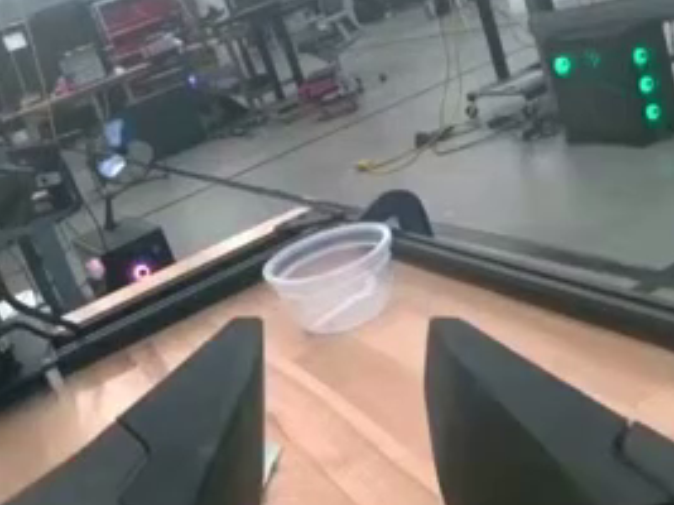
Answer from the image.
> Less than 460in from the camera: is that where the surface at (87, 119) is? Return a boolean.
True
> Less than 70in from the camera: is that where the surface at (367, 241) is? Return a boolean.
True
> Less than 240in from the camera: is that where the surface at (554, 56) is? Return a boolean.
True
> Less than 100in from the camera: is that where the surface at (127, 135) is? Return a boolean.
False
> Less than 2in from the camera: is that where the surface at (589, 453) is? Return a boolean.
False
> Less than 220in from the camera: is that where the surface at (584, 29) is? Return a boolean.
True
